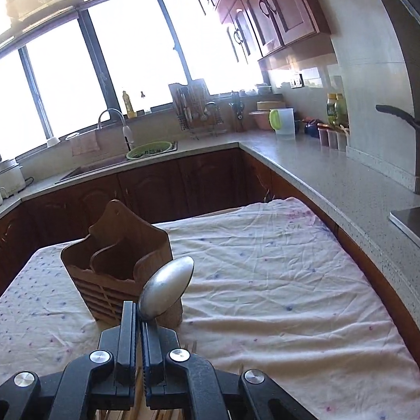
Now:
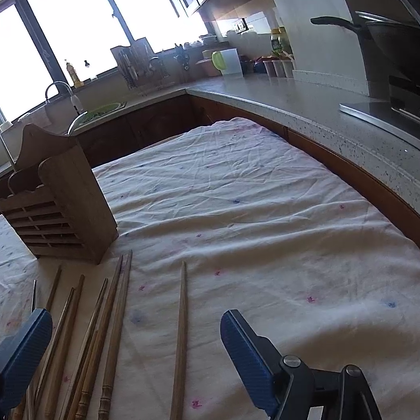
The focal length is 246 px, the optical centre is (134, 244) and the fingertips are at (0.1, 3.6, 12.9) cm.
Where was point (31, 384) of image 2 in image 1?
out of view
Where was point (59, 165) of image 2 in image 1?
[151, 263]
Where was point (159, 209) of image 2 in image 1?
[221, 301]
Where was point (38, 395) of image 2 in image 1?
out of view
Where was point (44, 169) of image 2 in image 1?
[139, 268]
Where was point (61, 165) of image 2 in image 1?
[155, 261]
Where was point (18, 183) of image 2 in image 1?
[100, 263]
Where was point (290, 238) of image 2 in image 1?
[326, 357]
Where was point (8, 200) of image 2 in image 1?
[85, 273]
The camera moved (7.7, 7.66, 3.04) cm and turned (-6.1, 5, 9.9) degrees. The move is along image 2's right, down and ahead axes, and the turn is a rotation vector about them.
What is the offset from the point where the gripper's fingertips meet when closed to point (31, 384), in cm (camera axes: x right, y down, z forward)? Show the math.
In image 1: out of view, so can't triangulate
Estimated depth ≈ 18.5 cm
Right of the camera ≈ -9.5 cm
Down from the camera ≈ 12.9 cm
From the fingertips = (right, down, depth) - fingertips = (-9.5, 12.9, 18.5) - (0.1, 3.6, 12.9) = (-9.6, 9.3, 5.6) cm
Between the fingers? no
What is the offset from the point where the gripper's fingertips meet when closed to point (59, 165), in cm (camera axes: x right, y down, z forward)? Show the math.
In image 1: (151, 263)
Lens distortion: too large to triangulate
Estimated depth ≈ 24.3 cm
Right of the camera ≈ -8.0 cm
Down from the camera ≈ -8.4 cm
From the fingertips = (right, down, depth) - fingertips = (-8.0, -8.4, 24.3) - (0.1, 3.6, 12.9) = (-8.1, -12.0, 11.4) cm
Between the fingers? no
